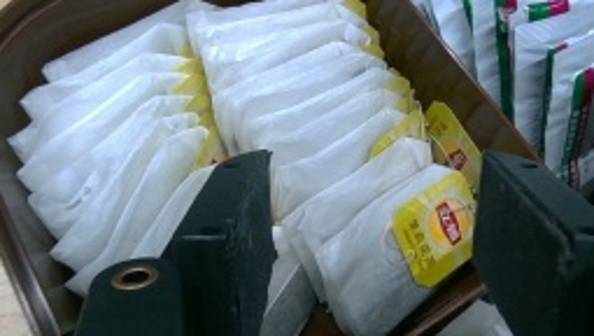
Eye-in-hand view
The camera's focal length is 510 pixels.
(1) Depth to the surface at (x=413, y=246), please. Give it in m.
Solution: about 0.150 m
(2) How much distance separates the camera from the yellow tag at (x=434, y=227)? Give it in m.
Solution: about 0.153 m
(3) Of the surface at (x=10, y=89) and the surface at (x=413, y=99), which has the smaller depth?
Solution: the surface at (x=10, y=89)
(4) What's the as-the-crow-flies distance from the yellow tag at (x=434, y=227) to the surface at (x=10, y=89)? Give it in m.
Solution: about 0.126 m
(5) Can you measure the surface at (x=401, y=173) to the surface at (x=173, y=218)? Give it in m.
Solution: about 0.070 m
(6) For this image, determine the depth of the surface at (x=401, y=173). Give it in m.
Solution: about 0.157 m
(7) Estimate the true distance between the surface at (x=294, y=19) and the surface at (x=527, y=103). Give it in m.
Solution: about 0.079 m
